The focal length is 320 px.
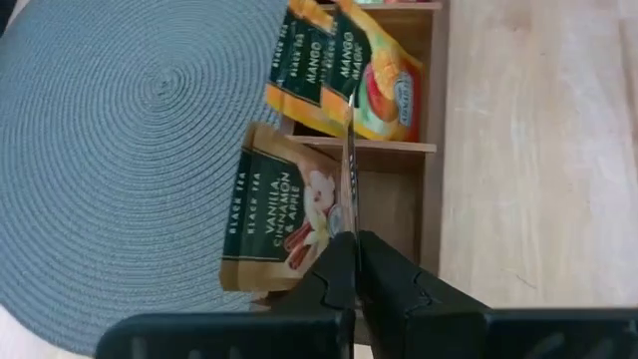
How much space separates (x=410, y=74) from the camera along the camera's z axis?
16.8cm

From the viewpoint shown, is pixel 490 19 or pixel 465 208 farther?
pixel 490 19

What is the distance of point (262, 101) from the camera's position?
0.22m

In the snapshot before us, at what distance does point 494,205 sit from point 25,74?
377 mm

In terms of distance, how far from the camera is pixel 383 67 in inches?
6.27

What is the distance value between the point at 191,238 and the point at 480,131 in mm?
188

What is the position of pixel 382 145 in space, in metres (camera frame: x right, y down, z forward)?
(0.027, -0.017, 0.146)

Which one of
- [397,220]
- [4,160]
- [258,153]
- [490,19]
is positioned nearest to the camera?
[258,153]

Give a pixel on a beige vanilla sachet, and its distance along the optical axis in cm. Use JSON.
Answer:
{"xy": [280, 213], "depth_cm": 13.2}

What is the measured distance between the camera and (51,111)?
0.844 feet

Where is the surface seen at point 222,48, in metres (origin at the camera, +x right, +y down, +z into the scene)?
(-0.074, -0.101, 0.241)

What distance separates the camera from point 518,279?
0.16 metres

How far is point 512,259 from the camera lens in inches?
6.55

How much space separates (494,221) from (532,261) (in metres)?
0.03

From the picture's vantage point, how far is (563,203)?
168mm

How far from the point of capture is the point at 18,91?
270mm

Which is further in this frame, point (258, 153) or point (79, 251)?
point (79, 251)

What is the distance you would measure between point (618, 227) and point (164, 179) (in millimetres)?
265
